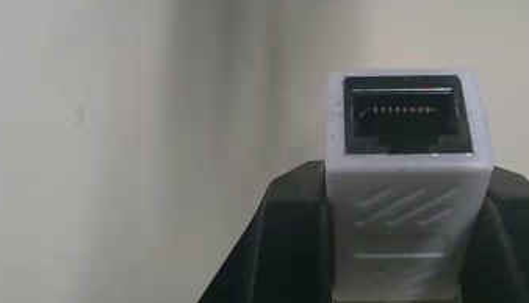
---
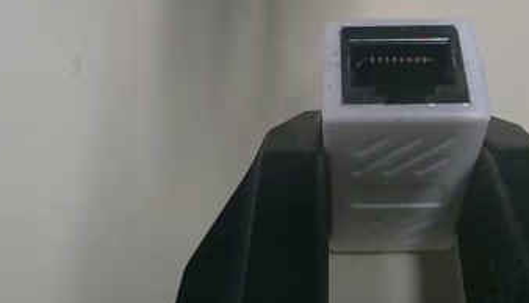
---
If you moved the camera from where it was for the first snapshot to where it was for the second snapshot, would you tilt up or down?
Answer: down
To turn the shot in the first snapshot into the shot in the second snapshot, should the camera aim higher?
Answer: no
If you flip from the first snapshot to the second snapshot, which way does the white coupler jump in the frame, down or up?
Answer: up
